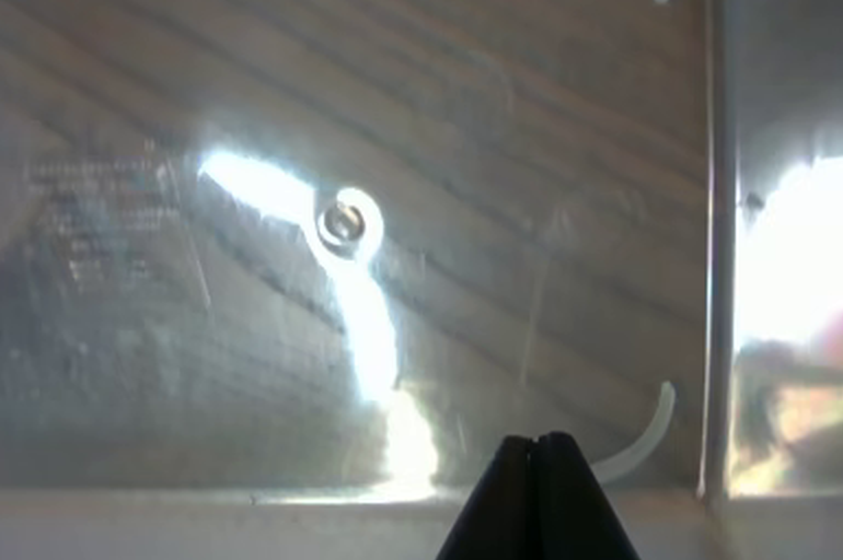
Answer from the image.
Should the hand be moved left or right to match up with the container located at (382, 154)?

Left.

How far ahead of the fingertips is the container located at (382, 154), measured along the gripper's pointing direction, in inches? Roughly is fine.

3 in.

